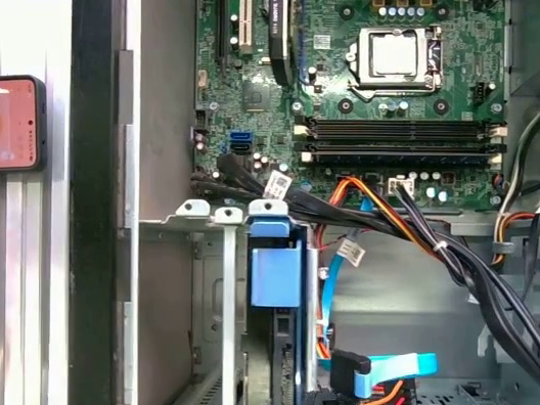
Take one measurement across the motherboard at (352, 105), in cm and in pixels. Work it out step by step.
Real size ≈ 24.3 cm
Opposite edges: (196, 105), (504, 105)
Apparent size = 504 − 196 = 308 px
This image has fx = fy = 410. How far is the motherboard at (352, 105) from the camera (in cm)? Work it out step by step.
Distance = focal length × real size ÷ apparent size = 410 × 24.3 ÷ 308 = 32.3 cm
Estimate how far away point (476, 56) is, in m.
0.315
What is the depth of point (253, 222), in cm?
18.3
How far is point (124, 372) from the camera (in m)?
0.173
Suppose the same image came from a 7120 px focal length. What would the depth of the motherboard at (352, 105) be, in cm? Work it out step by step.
Distance = focal length × real size ÷ apparent size = 7120 × 24.3 ÷ 308 = 561.7 cm
